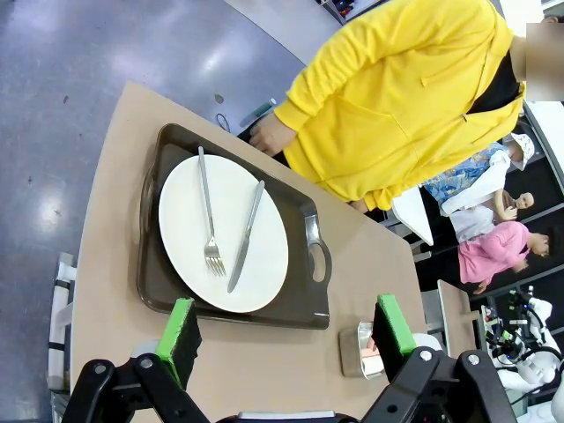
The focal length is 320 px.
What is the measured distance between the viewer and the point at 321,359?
577mm

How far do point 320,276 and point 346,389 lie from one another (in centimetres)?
25.7

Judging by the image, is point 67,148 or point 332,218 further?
point 67,148

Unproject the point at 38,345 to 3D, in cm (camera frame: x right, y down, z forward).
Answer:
(-77.7, 41.5, 75.1)

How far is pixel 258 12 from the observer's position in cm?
255.5

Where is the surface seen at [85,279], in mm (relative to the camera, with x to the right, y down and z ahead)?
(-224, 73, 314)

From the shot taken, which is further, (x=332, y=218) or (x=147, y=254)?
(x=332, y=218)

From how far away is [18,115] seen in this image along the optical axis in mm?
902

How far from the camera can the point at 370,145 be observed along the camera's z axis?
0.701 metres

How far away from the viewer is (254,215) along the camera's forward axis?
0.541 m

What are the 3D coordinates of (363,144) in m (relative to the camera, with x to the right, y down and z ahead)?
(0.188, -0.163, 0.704)

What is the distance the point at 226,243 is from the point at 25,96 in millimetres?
1185

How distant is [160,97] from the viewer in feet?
1.646

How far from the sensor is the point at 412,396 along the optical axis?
0.076 meters

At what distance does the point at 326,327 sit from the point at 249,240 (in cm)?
22.8

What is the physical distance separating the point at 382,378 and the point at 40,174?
1306 millimetres

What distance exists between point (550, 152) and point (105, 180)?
420.3 centimetres

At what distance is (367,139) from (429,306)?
1.878 meters

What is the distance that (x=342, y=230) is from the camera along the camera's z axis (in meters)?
0.822

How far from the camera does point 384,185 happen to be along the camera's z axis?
80.9 centimetres

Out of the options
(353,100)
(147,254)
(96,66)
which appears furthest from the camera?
(96,66)

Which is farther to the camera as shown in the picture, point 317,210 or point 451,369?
point 317,210

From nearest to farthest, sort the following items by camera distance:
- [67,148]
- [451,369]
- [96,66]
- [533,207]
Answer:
[451,369] < [67,148] < [96,66] < [533,207]
